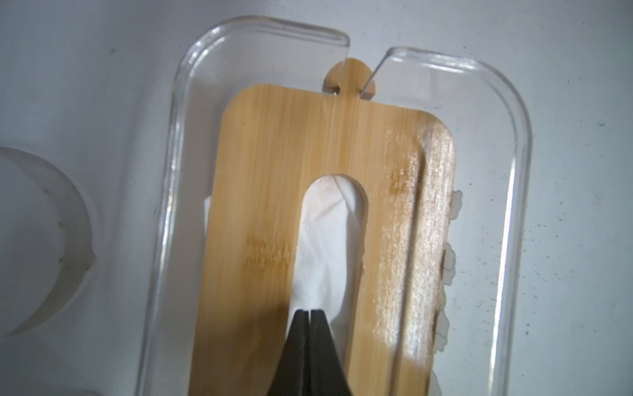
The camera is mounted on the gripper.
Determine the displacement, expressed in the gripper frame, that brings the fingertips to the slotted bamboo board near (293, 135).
9 mm left, 65 mm up, 36 mm forward.
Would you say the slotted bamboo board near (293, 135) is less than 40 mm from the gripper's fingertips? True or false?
False.
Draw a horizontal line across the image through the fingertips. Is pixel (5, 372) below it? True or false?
True.
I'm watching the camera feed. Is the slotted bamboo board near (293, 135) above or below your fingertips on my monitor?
Above.
